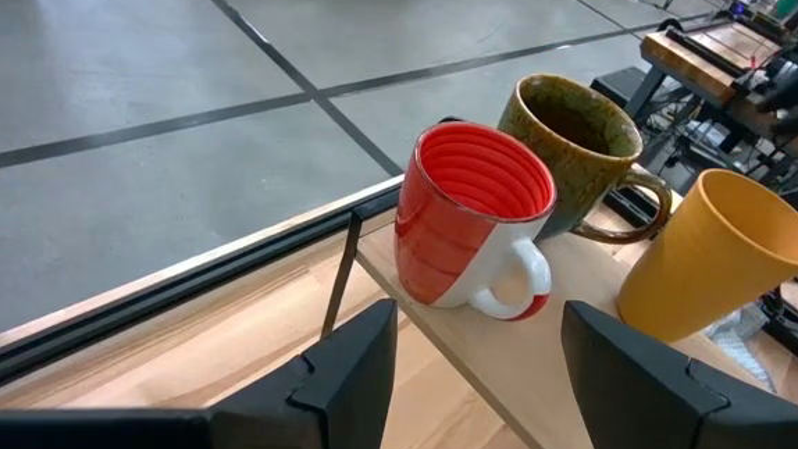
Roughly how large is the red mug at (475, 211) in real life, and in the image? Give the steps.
Real span ≈ 11.4 cm
Opposite edges: (470, 304), (481, 125)
Span in pixels = √((481 − 470)² + (304 − 125)²) = 179 px
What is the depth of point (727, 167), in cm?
226.4
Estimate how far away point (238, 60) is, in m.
2.17
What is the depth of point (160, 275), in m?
0.41
